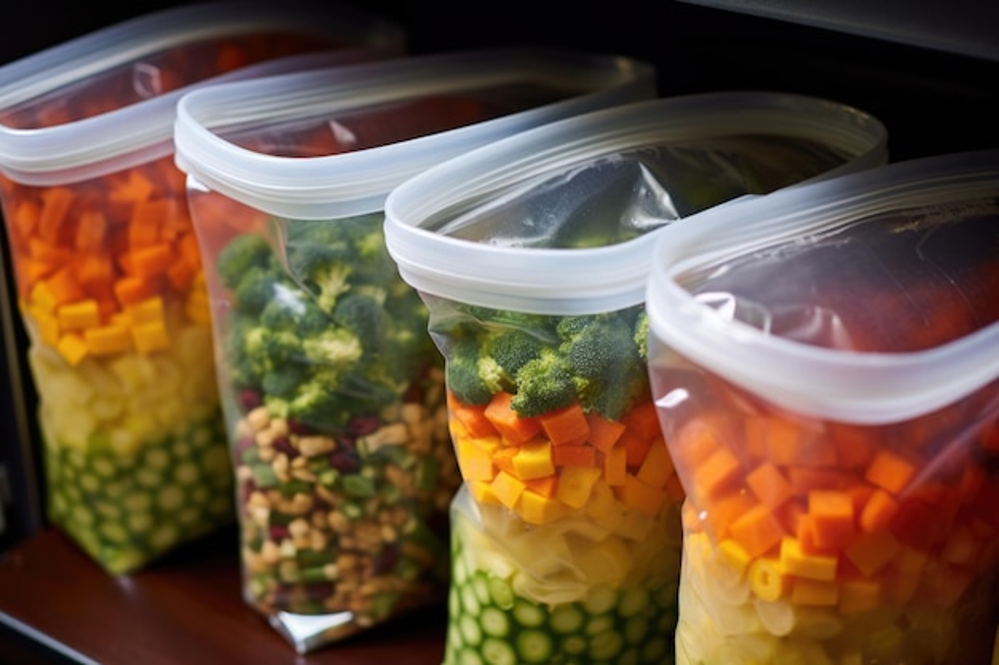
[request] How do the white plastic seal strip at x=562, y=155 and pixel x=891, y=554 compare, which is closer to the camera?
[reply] pixel x=891, y=554
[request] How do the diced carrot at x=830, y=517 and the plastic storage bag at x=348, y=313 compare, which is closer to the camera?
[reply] the diced carrot
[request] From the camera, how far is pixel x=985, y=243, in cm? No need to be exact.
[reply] 61 centimetres
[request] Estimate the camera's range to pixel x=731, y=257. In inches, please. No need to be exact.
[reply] 24 inches
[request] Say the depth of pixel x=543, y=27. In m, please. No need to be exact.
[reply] 0.81 metres
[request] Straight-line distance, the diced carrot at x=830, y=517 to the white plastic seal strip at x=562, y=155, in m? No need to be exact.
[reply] 0.17 metres
